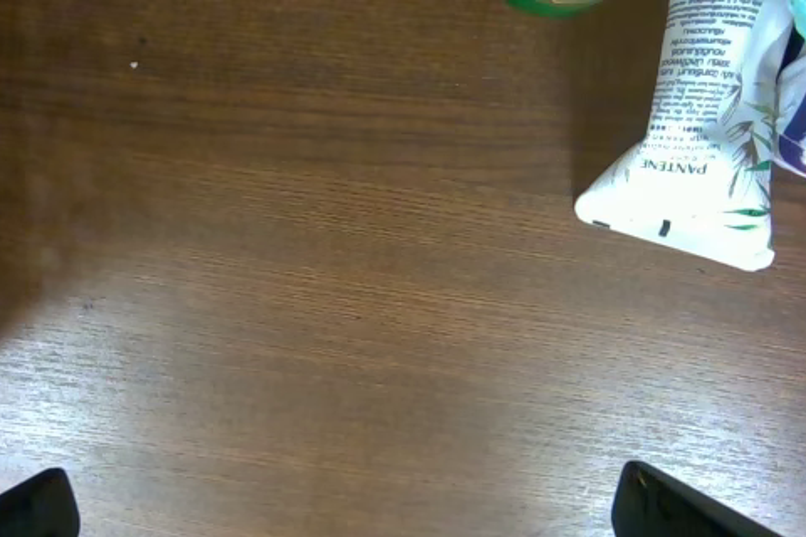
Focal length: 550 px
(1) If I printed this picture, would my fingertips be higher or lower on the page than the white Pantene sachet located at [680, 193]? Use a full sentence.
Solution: The fingertips are lower in the picture.
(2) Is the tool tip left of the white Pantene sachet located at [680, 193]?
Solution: yes
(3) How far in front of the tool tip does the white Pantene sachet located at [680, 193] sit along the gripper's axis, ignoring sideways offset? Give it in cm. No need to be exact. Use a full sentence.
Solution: Along where the gripper points, the separation between its tips and the white Pantene sachet located at [680, 193] is 13 cm.
